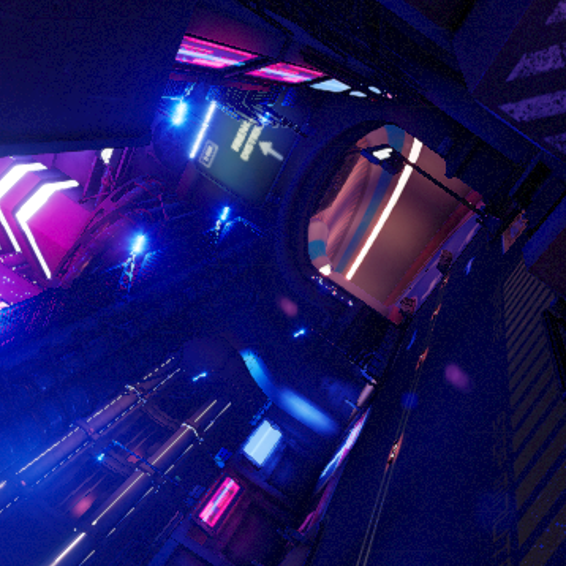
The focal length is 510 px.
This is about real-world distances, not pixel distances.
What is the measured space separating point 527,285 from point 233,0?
10385mm

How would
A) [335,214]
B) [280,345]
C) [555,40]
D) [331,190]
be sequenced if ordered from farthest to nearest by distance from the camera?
1. [335,214]
2. [331,190]
3. [280,345]
4. [555,40]

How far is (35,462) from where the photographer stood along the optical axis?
94.1ft

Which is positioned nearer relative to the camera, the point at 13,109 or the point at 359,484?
the point at 13,109

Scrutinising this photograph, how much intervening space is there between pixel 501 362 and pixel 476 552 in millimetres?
5701

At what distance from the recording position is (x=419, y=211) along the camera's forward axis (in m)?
61.4

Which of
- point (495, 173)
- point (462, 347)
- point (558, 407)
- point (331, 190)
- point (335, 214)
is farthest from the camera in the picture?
point (335, 214)

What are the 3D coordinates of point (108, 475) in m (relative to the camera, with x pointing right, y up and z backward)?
(-10.23, -11.64, -31.16)

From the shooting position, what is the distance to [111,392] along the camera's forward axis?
2332cm

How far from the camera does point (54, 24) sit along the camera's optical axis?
5547 mm

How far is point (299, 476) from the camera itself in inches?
1174

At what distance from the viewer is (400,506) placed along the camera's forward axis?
11819 mm

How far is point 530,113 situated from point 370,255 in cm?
7183

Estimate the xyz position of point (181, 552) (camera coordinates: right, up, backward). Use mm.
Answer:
(-4452, -12080, -22340)

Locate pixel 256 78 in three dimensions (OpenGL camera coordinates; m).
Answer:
(-0.57, 5.50, -14.79)

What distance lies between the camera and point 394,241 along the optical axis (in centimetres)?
6942

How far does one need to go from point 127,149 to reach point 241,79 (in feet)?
88.0

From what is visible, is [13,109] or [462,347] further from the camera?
[462,347]

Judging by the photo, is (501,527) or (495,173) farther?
(495,173)

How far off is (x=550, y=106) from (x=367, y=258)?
72497mm

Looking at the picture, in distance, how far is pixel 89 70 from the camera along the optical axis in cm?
628

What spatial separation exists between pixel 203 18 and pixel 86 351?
15.4 meters

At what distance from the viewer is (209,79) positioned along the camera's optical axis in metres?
13.2
